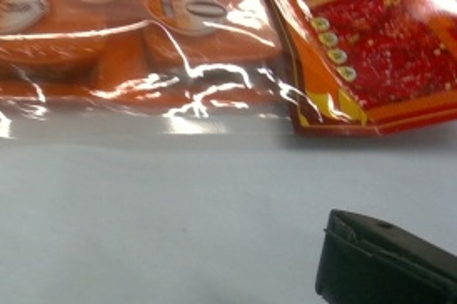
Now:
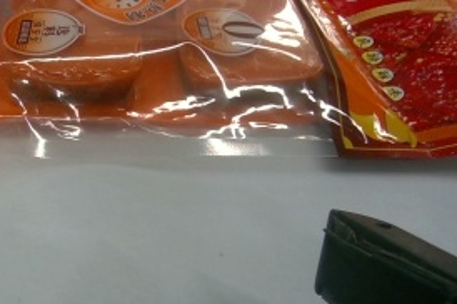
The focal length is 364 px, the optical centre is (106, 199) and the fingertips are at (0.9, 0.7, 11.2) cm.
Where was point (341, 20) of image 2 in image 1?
[300, 3]
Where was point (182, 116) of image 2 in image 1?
[145, 94]
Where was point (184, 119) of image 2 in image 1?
[148, 98]
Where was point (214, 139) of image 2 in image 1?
[177, 117]
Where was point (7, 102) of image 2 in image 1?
out of view
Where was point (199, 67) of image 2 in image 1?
[162, 46]
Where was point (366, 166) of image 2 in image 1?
[320, 143]
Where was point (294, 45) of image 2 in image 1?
[255, 26]
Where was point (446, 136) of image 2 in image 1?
[392, 113]
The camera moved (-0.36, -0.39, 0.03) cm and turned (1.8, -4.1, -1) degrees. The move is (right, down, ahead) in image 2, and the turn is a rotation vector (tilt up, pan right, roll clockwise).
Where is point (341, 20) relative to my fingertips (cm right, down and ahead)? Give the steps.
Match in image 1: (300, 3)
Lens distortion: small
Without the rotation = (300, 3) rotated by (-1.8, 4.1, 1) degrees = (335, 13)
Disparity in y = 13 - 20 = -7 px, too small to triangulate
Estimated depth ~ 18.1 cm
Right of the camera ~ 11.9 cm
Down from the camera ~ -9.0 cm
From the fingertips = (right, down, depth) - fingertips = (11.9, -9.0, 18.1) - (0.9, 0.7, 11.2) = (11.0, -9.7, 6.9) cm
Between the fingers? no
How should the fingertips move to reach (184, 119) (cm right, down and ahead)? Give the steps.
Match in image 1: (148, 98)
Lens distortion: small
Without the rotation = (148, 98) rotated by (-1.8, 4.1, 1) degrees = (176, 110)
Disparity in y = 110 - 119 = -9 px, too small to triangulate
Estimated depth ~ 15.8 cm
Right of the camera = (x - centre x) * depth / focal length = (184 - 106) * 15.8 / 364 = 3.4 cm
Down from the camera = (y - centre y) * depth / focal length = (119 - 199) * 15.8 / 364 = -3.5 cm
From the fingertips = (right, down, depth) - fingertips = (3.4, -3.5, 15.8) - (0.9, 0.7, 11.2) = (2.5, -4.2, 4.6) cm
Between the fingers? no
